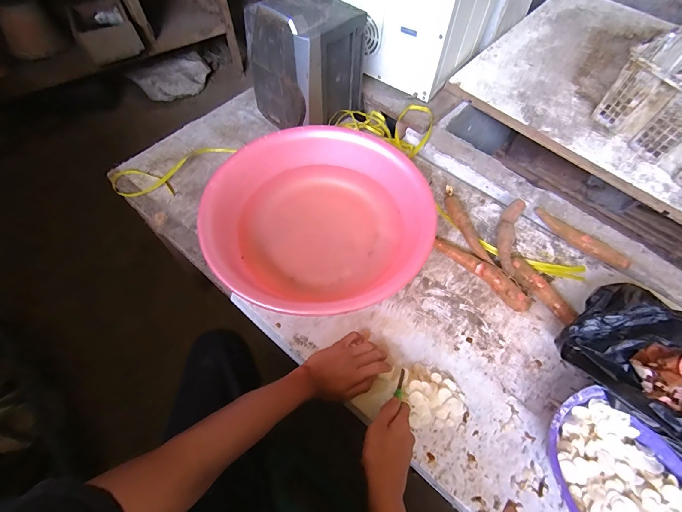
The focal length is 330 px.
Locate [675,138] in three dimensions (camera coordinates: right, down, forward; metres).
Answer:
(0.713, -0.250, 0.695)

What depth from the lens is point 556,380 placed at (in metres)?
0.56

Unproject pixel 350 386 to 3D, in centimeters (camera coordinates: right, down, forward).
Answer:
(1.5, 20.8, 51.9)

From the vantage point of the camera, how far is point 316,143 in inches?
27.84

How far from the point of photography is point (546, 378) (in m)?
0.56

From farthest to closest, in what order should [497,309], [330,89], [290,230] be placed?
[330,89] → [290,230] → [497,309]

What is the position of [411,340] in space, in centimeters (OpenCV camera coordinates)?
(12.6, 15.2, 58.6)

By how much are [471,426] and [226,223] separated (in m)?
0.56

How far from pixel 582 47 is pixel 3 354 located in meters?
1.98

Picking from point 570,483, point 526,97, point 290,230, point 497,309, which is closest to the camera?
point 570,483

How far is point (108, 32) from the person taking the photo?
158.0cm

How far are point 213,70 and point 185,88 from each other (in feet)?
0.86

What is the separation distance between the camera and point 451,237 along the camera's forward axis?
0.70 m

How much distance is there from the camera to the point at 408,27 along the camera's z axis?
0.76m

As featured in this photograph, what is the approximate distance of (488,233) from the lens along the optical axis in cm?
71.4

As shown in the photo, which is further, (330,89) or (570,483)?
(330,89)

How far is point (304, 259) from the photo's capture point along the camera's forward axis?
2.181 feet

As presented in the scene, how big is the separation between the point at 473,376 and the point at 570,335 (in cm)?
16.7

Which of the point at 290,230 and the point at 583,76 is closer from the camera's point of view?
the point at 290,230

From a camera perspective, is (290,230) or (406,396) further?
(290,230)

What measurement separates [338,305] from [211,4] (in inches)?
84.59

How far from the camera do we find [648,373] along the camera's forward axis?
1.556 ft

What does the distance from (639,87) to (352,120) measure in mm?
634
